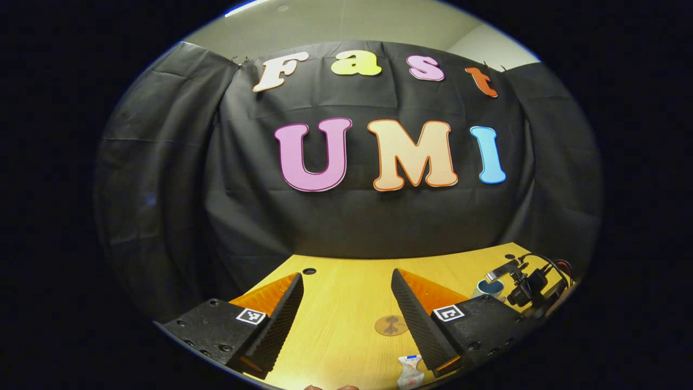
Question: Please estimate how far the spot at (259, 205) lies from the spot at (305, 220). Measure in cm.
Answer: 21.3 centimeters

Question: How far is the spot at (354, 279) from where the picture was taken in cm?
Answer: 50.2 centimeters

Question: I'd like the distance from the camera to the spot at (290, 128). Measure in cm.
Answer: 60.6 centimeters

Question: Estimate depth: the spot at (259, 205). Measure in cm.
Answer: 65.6 centimeters

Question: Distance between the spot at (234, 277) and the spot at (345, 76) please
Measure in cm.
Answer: 124.9 centimeters

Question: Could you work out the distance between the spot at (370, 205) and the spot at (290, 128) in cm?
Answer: 45.8 centimeters

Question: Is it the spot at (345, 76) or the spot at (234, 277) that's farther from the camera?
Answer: the spot at (234, 277)

